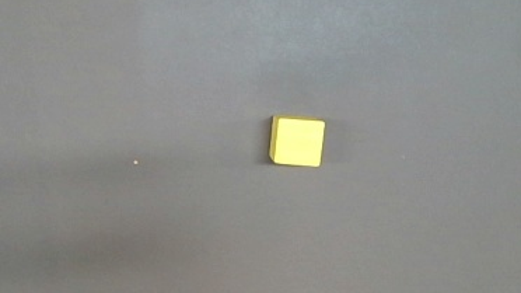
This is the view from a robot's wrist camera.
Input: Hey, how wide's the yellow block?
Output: approximately 2.2 in
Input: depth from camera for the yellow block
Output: approximately 22.7 in
